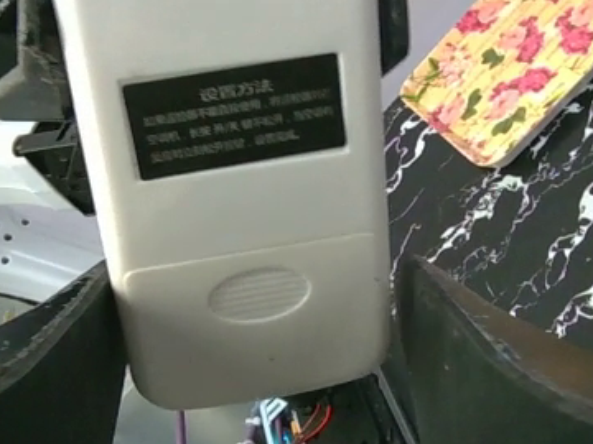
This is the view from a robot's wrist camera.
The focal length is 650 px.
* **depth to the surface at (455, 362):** 0.101 m
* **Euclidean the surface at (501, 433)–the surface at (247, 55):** 0.067 m
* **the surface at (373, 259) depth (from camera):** 0.122 m
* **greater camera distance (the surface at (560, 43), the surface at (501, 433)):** The surface at (560, 43)
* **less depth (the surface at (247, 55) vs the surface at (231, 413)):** The surface at (247, 55)
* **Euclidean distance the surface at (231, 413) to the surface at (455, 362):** 0.603 m
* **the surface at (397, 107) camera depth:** 0.735 m
